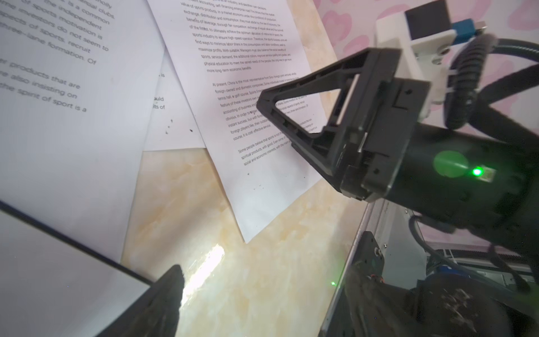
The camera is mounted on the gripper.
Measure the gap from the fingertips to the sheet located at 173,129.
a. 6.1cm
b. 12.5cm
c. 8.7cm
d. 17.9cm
b. 12.5cm
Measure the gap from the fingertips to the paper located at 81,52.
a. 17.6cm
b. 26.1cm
a. 17.6cm
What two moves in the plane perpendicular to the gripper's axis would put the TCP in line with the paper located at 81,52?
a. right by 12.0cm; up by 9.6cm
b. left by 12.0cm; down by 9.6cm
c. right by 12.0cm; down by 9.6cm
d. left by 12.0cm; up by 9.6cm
d. left by 12.0cm; up by 9.6cm
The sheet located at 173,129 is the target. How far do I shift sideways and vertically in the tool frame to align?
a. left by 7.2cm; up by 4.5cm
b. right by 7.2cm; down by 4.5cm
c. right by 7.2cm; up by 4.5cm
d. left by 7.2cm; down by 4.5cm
a. left by 7.2cm; up by 4.5cm
